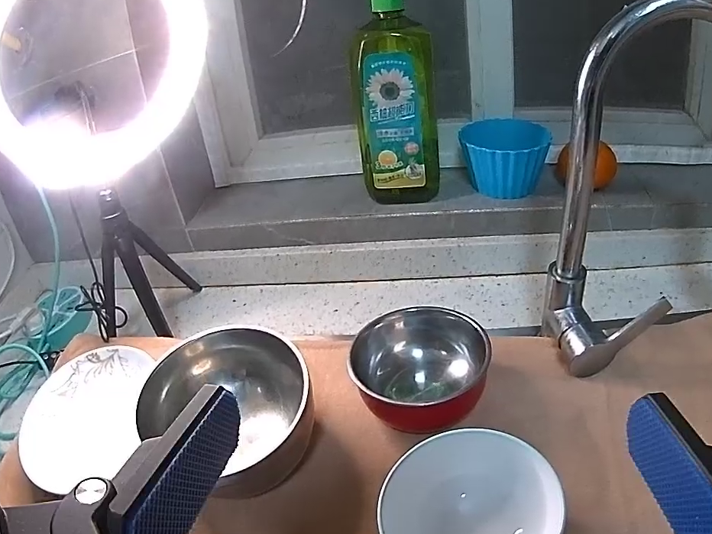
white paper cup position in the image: Can't see any white paper cup.
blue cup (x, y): (503, 156)
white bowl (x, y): (470, 519)
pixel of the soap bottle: (396, 112)
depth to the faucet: 37.0 cm.
